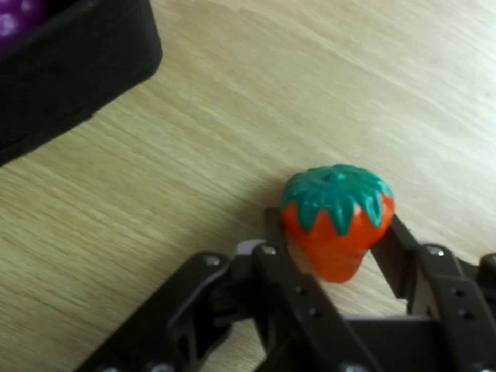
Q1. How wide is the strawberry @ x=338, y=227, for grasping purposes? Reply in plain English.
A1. The breadth of the strawberry @ x=338, y=227 is about 0.042 meters.

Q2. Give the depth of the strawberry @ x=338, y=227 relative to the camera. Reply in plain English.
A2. The z-distance from the camera to the strawberry @ x=338, y=227 is 0.138 meters.

